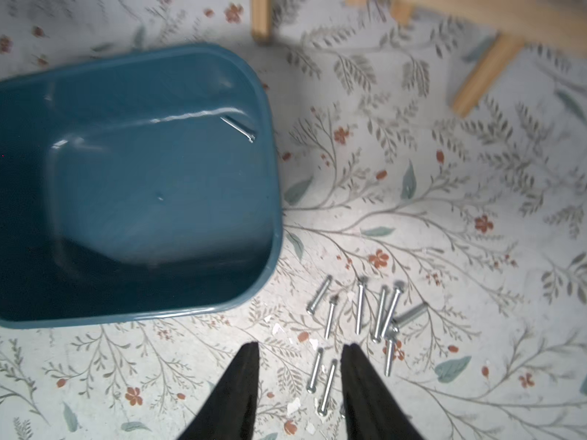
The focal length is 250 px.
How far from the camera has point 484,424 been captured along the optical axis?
0.679 ft

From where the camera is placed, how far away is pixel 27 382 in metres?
0.27

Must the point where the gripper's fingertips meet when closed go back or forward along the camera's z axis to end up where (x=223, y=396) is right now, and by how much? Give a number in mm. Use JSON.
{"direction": "back", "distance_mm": 27}

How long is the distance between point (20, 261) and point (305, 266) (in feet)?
0.80

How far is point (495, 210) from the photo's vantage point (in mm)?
200

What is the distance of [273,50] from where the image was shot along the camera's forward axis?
22.0 cm

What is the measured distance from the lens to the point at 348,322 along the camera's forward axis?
0.22 m

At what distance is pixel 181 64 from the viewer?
0.572 ft

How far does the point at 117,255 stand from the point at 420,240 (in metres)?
0.28

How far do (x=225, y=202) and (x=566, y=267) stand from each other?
29.4 cm

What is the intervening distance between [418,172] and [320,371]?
7.32 inches

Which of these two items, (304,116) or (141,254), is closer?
(304,116)

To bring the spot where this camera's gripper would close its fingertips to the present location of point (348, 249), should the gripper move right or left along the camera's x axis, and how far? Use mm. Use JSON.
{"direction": "right", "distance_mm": 44}

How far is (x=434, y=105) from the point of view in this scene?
20.3cm

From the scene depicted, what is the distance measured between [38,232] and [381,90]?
335 millimetres

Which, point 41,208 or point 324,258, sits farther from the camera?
point 41,208

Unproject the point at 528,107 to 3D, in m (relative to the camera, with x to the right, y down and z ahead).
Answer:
(0.194, -0.086, 0.193)

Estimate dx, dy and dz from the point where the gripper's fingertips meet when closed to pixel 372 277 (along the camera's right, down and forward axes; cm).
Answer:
(6.6, -0.2, 12.0)

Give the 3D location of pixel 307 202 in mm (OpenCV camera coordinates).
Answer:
(13, -15, 221)

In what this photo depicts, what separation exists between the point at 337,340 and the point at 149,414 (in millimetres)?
195

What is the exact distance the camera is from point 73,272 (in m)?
0.25

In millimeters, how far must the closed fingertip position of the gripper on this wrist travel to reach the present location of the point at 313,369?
147

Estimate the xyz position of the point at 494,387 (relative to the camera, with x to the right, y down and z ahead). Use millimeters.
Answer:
(171, 133, 205)

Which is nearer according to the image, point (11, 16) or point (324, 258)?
point (324, 258)

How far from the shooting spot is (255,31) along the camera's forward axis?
0.695 feet
